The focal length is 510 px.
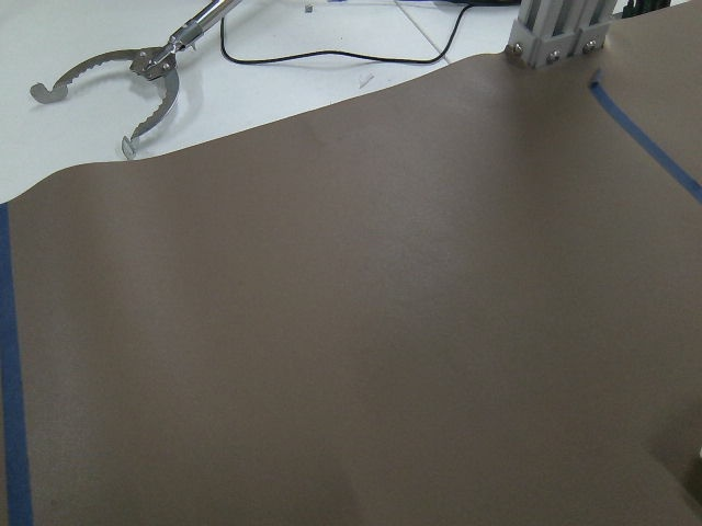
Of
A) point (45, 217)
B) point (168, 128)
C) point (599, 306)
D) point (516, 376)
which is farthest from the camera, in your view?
point (168, 128)

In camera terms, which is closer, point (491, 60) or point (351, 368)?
point (351, 368)

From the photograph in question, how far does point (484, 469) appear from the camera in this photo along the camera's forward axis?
0.741ft

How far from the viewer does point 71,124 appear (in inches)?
19.95

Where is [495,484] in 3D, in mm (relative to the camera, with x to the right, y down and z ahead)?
(63, 95, 222)

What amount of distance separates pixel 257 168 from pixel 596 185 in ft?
0.70

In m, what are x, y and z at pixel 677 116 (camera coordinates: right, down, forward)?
(0.225, -0.103, 0.351)

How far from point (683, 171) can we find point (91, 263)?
0.36 metres

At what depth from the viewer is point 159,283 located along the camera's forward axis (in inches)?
11.15

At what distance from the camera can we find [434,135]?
0.34 m

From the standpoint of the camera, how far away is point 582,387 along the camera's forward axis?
24.6 centimetres

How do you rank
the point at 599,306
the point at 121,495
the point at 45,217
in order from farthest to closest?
the point at 45,217
the point at 599,306
the point at 121,495

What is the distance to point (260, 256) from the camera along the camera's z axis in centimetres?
29.2

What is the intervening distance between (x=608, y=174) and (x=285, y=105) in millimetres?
321

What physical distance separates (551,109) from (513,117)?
0.095 ft

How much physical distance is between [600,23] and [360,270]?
26.0 centimetres

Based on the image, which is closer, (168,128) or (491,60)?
(491,60)

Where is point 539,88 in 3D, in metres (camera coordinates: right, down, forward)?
(0.135, -0.128, 0.367)

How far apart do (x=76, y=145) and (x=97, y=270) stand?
264 mm

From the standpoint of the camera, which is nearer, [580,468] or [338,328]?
[580,468]

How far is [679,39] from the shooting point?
40.2 centimetres

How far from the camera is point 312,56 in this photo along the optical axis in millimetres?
563

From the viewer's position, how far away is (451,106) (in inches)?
14.15
